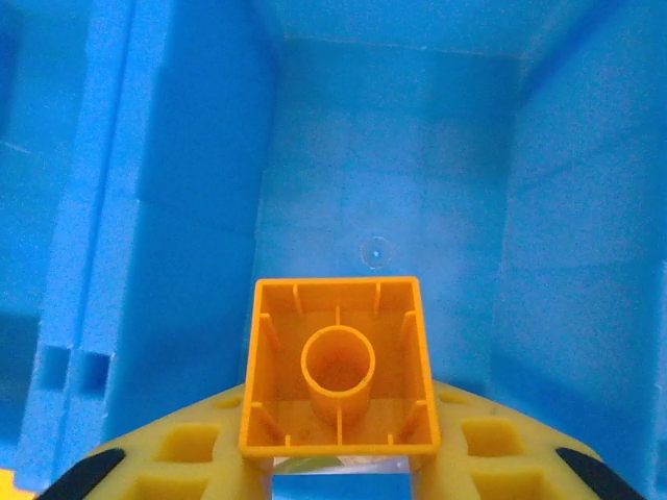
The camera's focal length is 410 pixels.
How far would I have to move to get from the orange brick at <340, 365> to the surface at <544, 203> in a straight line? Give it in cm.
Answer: 12.5cm
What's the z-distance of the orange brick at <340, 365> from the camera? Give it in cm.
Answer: 8.9cm
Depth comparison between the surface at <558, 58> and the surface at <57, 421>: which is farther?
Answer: the surface at <558, 58>
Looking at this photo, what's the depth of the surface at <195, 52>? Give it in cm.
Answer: 12.5cm
